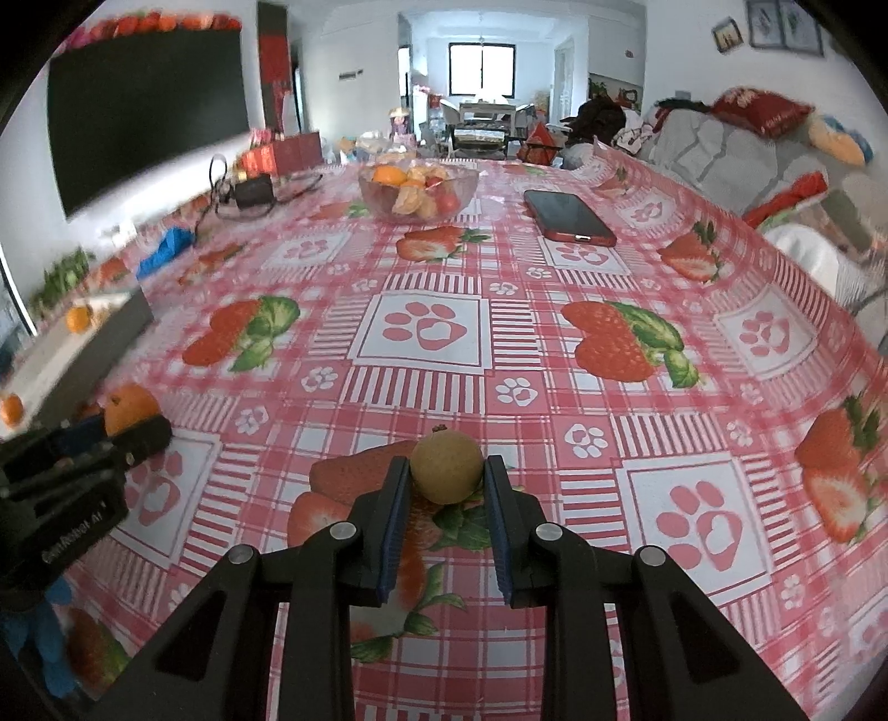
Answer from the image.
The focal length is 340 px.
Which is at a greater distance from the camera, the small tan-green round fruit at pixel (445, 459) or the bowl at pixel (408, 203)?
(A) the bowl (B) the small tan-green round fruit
A
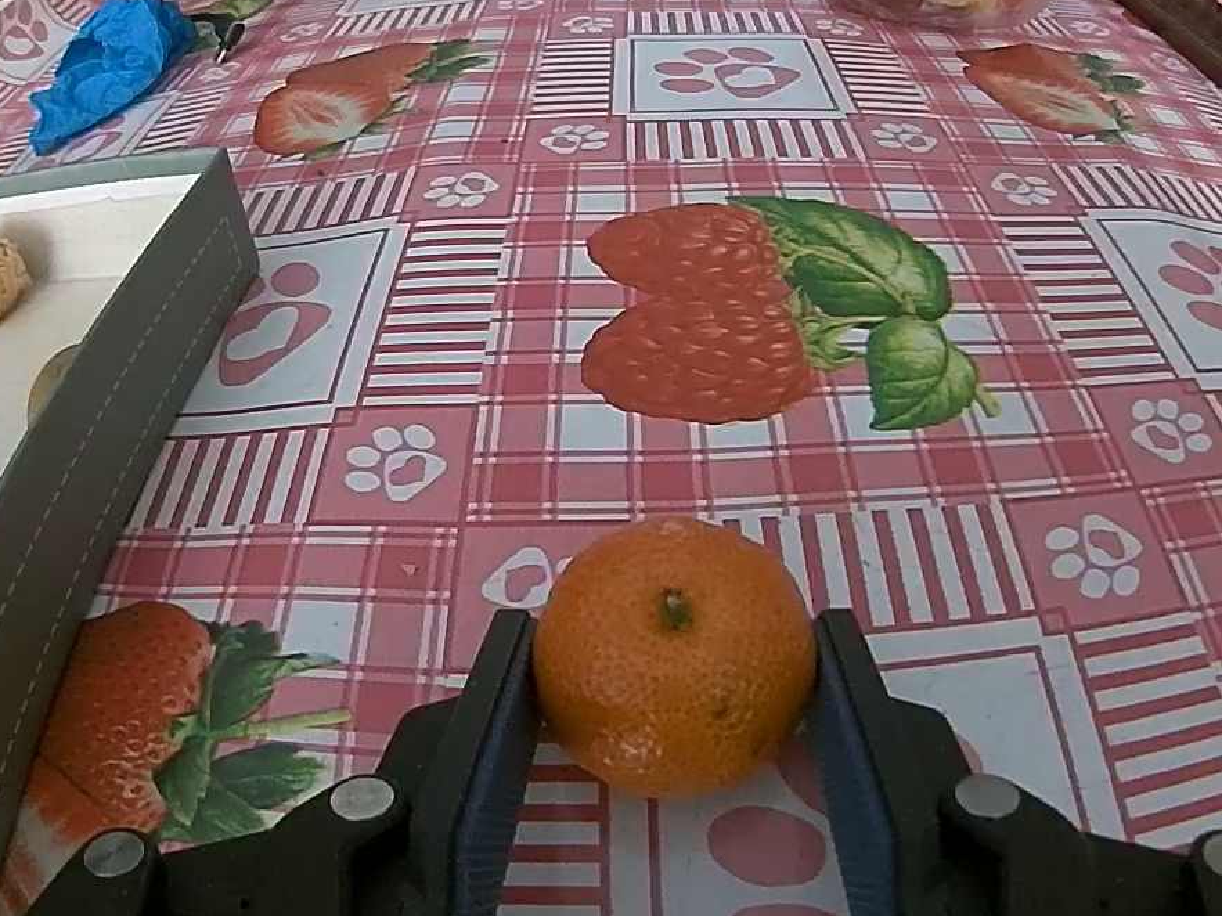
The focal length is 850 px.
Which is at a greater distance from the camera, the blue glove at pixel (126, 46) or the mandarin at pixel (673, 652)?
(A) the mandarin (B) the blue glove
B
